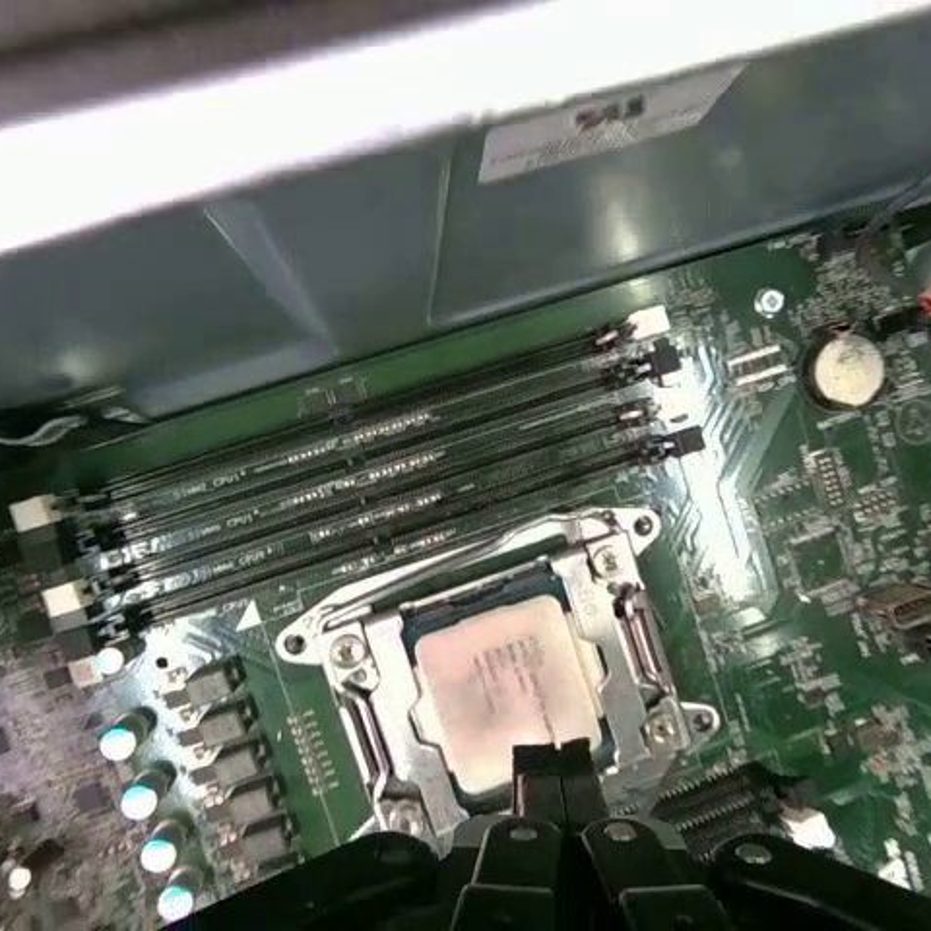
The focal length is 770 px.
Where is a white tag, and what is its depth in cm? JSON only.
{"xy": [615, 121], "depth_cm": 8.9}
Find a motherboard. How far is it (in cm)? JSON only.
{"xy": [658, 518], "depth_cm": 20.4}
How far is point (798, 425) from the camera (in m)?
0.210
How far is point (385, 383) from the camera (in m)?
0.193
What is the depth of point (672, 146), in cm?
10.5
